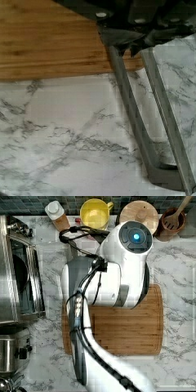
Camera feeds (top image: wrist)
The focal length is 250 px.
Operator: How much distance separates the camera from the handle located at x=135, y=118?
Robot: Its depth is about 36.2 cm.
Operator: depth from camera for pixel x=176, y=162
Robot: Somewhere near 32.2 cm.
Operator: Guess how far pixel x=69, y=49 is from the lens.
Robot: 37.6 cm.
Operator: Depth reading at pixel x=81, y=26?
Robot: Its depth is about 38.8 cm.
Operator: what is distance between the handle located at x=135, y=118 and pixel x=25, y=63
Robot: I get 17.6 cm.
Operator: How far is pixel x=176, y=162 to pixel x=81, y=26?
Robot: It comes to 23.7 cm.
